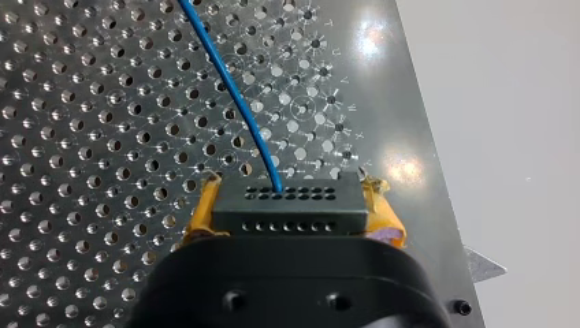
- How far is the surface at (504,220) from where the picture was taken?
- 322 millimetres.
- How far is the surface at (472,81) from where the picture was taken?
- 308 millimetres.
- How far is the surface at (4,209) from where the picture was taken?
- 284 millimetres.
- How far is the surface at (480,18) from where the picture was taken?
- 306 millimetres.
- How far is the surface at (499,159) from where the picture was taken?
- 316 millimetres.
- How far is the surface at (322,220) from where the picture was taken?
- 113 millimetres.
